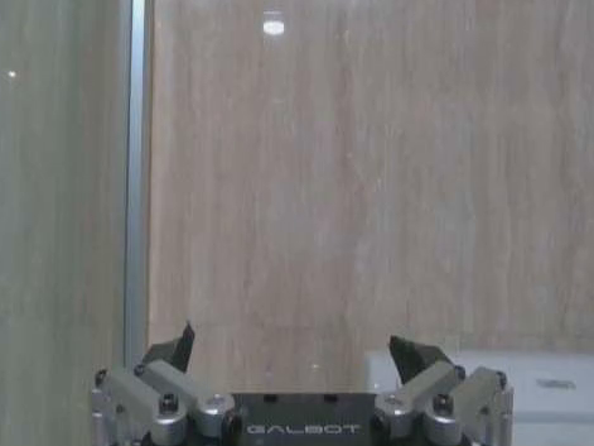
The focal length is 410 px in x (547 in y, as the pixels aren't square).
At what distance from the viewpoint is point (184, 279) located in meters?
0.68

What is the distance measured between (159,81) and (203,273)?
0.27 meters

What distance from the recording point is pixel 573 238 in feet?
2.25

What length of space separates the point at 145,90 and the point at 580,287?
29.58 inches

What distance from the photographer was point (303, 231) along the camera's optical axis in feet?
2.25

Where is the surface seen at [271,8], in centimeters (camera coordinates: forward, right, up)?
(71.9, -4.7, 28.3)

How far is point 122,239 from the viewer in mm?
636

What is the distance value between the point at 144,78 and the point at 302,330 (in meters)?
0.41

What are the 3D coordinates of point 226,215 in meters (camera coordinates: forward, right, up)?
(0.690, -0.122, 0.009)

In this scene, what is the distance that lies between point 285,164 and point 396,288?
9.43 inches

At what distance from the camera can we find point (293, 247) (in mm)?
685

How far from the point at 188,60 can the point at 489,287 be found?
58.4cm

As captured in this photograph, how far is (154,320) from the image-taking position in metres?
0.68

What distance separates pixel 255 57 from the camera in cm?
71.2

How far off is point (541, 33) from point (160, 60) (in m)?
0.66

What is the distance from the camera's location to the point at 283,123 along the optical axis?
70.3cm

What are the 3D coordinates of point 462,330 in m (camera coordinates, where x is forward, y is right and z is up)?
(0.673, 0.264, -0.130)

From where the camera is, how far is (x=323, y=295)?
26.68 inches
